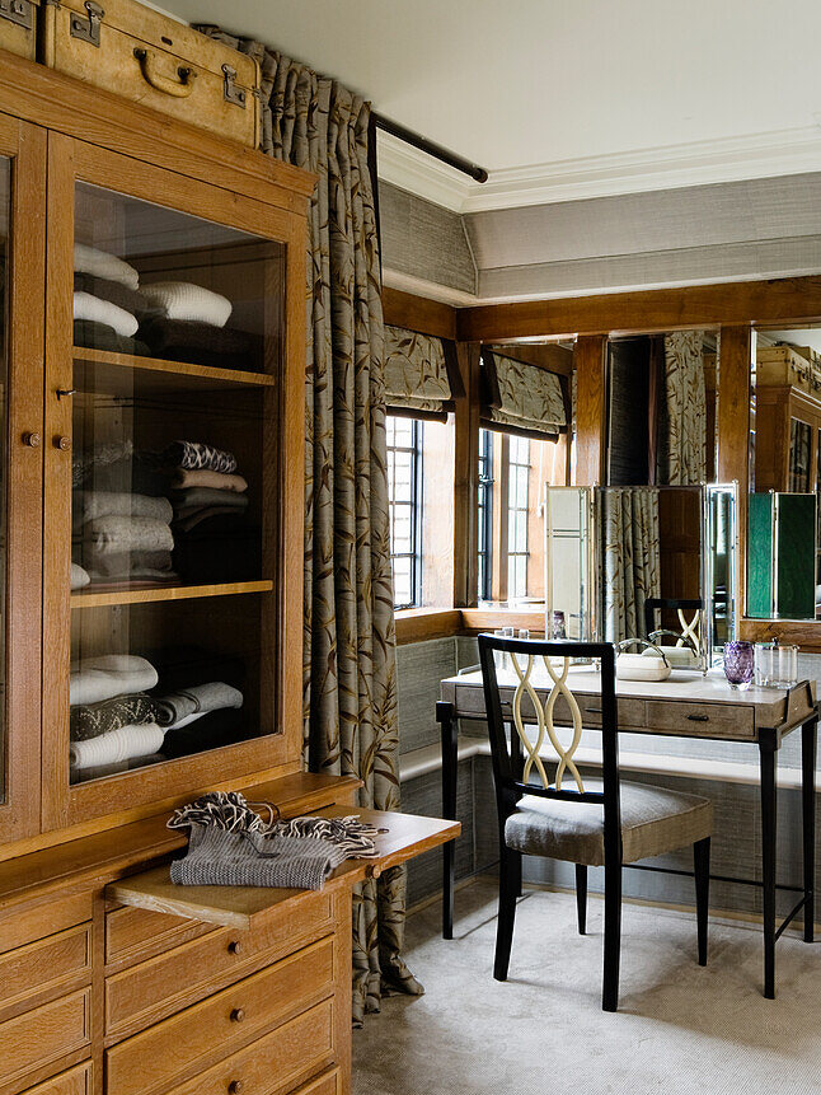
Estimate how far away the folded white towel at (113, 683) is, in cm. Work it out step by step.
Opposite edges: (69, 690), (156, 670)
True size ≈ 15.3 cm
Size in pixels = √((156 − 69)² + (690 − 670)²) = 89 px
Focal length ≈ 1160 px
Depth = focal length × true size ÷ size in pixels = 1160 × 15.3 ÷ 89 = 199.4 cm
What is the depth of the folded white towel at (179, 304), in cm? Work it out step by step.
Opposite edges: (139, 295), (232, 308)
True size ≈ 17.3 cm
Size in pixels = √((232 − 139)² + (308 − 295)²) = 94 px
Depth = focal length × true size ÷ size in pixels = 1160 × 17.3 ÷ 94 = 213.5 cm
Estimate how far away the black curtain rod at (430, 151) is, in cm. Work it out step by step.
Opposite edges: (370, 118), (488, 179)
True size ≈ 43.5 cm
Size in pixels = √((488 − 370)² + (179 − 118)²) = 133 px
Depth = focal length × true size ÷ size in pixels = 1160 × 43.5 ÷ 133 = 379.4 cm
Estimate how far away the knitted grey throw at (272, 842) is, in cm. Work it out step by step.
Opposite edges: (168, 826), (376, 834)
True size ≈ 34.9 cm
Size in pixels = √((376 − 168)² + (834 − 826)²) = 208 px
Depth = focal length × true size ÷ size in pixels = 1160 × 34.9 ÷ 208 = 194.6 cm
